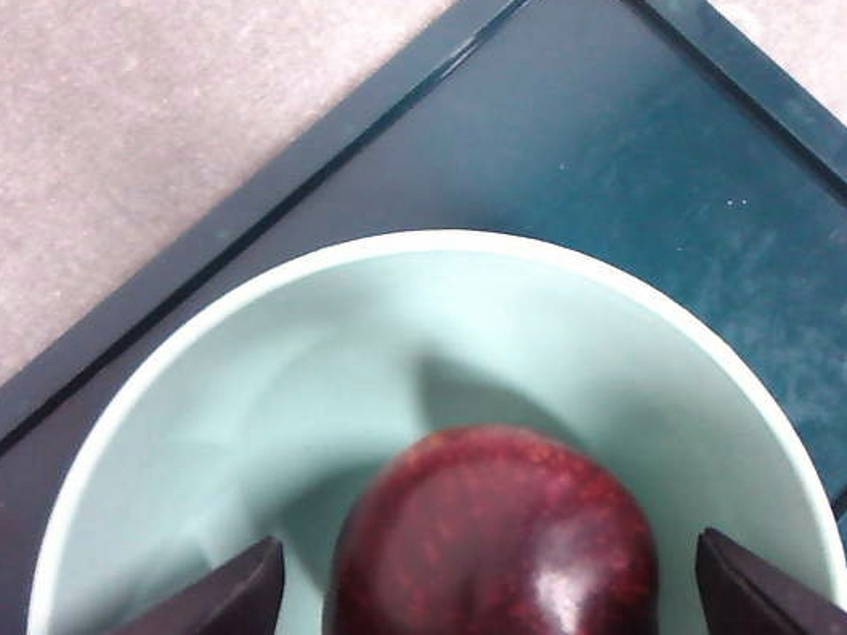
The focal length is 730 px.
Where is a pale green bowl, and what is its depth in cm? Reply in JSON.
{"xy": [210, 428], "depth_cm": 13.2}
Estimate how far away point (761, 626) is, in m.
0.097
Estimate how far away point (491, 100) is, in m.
0.186
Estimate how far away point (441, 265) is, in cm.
12.5
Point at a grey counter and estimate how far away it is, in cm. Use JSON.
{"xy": [114, 124], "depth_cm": 18.3}
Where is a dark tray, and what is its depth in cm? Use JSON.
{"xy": [738, 204], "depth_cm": 18.3}
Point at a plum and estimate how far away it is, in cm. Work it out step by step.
Position in the image: (496, 595)
Edges: (329, 594), (656, 594)
Span in the image = 656 - 329 = 327 px
Real span ~ 5.2 cm
Depth = focal length * real span / span in the image = 730 * 5.2 / 327 = 11.6 cm
